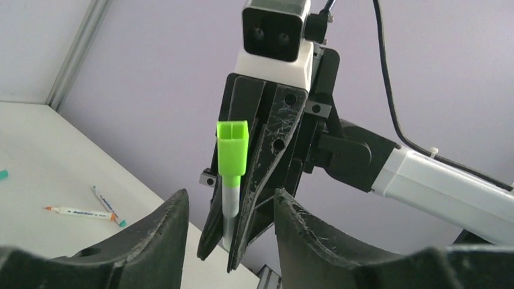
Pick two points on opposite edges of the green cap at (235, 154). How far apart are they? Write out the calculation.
True size ≈ 1.2 cm
Endpoints: (218, 154), (246, 154)
Size in the image = 246 − 218 = 28 px
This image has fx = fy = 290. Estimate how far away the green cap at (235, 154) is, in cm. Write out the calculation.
Depth = focal length × true size ÷ size in the image = 290 × 1.2 ÷ 28 = 12.4 cm
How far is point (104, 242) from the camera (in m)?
0.085
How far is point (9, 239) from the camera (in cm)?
38.5
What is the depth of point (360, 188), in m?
0.286
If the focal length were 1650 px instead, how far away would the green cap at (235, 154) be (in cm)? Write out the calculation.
Depth = focal length × true size ÷ size in the image = 1650 × 1.2 ÷ 28 = 70.7 cm
